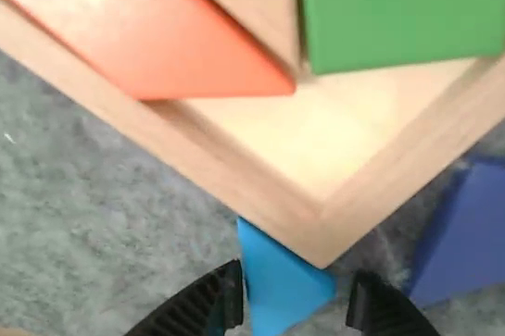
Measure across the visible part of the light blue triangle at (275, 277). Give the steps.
Real span ≈ 2.4 cm
Endpoints: (246, 282), (325, 271)
Span in the image = √((325 − 246)² + (282 − 271)²) = 80 px
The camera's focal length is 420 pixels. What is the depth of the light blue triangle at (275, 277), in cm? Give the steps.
Depth = focal length × real span ÷ span in the image = 420 × 2.4 ÷ 80 = 12.6 cm
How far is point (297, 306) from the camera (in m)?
0.13
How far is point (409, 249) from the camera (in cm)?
11.9
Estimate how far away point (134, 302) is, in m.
0.14
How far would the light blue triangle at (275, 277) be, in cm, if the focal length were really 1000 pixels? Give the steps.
Depth = focal length × real span ÷ span in the image = 1000 × 2.4 ÷ 80 = 30.0 cm
